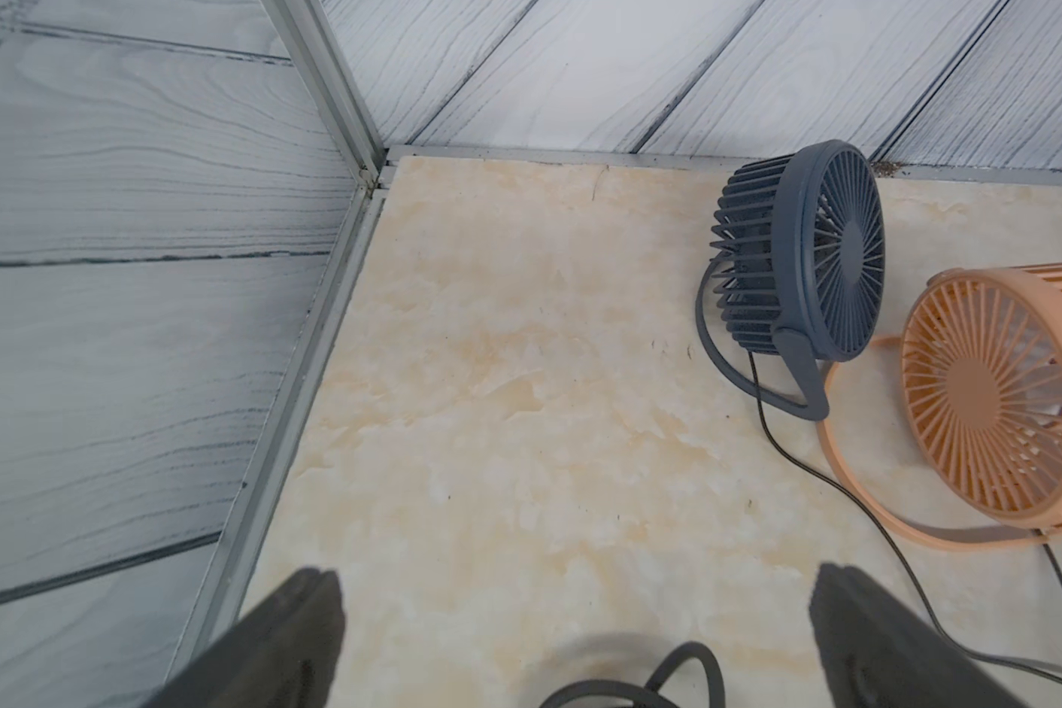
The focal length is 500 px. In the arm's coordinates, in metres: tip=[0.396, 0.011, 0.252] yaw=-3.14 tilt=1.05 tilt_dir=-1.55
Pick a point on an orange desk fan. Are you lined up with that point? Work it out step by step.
Orange desk fan: at (1052, 416)
Spot straight below the gripper: (574, 628)
Error right in the picture ≈ 0.219 m
Error up in the picture ≈ 0.074 m
Picture right, in the arm's axes = (cos(yaw), sin(yaw)) = (cos(-3.14), sin(-3.14)) = (-1.000, -0.002)
Picture up, in the arm's axes = (-sin(yaw), cos(yaw)) = (0.002, -1.000)
Move = error right * picture right + error up * picture up = 0.219 * (-1.000, -0.002) + 0.074 * (0.002, -1.000) = (-0.219, -0.074) m
Target = tip + move = (0.396, 0.011) + (-0.219, -0.074) = (0.177, -0.063) m
Distance to move = sqrt((-0.219)^2 + (-0.074)^2) = 0.231 m
Lined up (within 0.02 m)? 0.231 >= 0.02, so no
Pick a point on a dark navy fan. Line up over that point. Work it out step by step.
Dark navy fan: at (796, 265)
Spot straight below the gripper: (574, 628)
Error right in the picture ≈ 0.126 m
Error up in the picture ≈ 0.156 m
Picture right, in the arm's axes = (cos(yaw), sin(yaw)) = (cos(-3.14), sin(-3.14)) = (-1.000, -0.002)
Picture up, in the arm's axes = (-sin(yaw), cos(yaw)) = (0.002, -1.000)
Move = error right * picture right + error up * picture up = 0.126 * (-1.000, -0.002) + 0.156 * (0.002, -1.000) = (-0.126, -0.156) m
Target = tip + move = (0.396, 0.011) + (-0.126, -0.156) = (0.270, -0.145) m
Distance to move = sqrt((-0.126)^2 + (-0.156)^2) = 0.201 m
Lined up before the move (within 0.02 m)? 0.201 >= 0.02, so no
